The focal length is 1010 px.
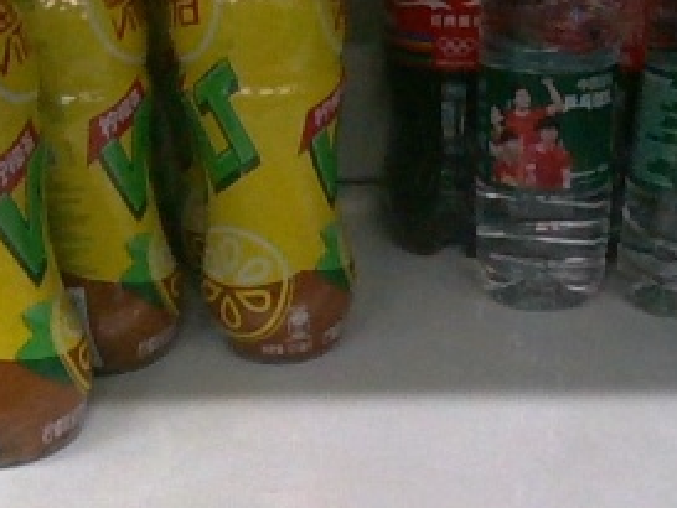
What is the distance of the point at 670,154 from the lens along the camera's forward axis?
0.443 metres

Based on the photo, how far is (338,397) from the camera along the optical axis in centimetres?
41.3

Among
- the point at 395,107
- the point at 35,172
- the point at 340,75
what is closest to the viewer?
the point at 35,172

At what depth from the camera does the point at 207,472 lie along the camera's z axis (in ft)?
1.199

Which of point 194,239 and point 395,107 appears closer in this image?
point 194,239

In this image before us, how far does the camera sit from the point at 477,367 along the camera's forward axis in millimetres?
432

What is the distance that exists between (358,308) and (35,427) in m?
0.176

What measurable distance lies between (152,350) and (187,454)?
7.4 centimetres

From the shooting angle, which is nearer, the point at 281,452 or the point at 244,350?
the point at 281,452

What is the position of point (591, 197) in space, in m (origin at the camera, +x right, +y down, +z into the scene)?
(0.116, -0.026, 0.460)

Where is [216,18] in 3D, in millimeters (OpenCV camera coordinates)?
(-43, -83, 382)

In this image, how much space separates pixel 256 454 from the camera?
0.375 meters

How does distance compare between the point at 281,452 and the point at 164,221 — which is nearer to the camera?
the point at 281,452

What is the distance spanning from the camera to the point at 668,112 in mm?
440

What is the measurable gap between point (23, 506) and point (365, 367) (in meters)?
0.154

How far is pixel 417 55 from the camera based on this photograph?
1.663 ft

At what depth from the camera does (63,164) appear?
397 millimetres

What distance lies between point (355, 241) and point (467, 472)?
0.756 feet

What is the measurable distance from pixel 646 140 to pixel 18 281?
0.274m

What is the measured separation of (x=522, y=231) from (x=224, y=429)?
17.1 centimetres

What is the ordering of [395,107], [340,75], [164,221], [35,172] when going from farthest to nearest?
1. [395,107]
2. [164,221]
3. [340,75]
4. [35,172]

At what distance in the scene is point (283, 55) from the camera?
0.387 meters

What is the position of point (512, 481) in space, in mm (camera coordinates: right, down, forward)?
(62, 82, 351)
